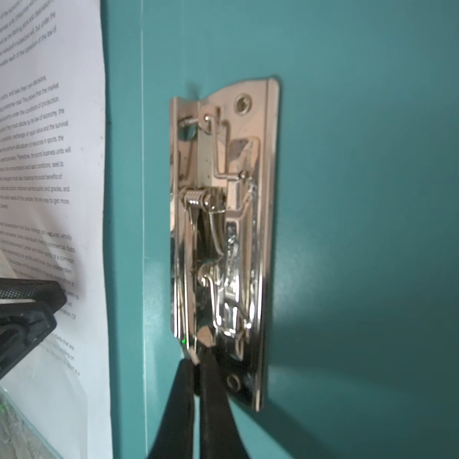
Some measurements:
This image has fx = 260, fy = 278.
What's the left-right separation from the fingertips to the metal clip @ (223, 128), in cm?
right 1.1

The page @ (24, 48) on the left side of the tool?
Yes.

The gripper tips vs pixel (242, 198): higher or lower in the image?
Lower.

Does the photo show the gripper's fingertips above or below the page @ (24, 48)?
Below.

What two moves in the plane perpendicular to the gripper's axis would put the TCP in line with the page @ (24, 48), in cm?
left 10.0, up 10.8

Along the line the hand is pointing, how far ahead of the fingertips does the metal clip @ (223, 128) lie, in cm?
2.7

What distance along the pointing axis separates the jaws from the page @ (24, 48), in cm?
12.5

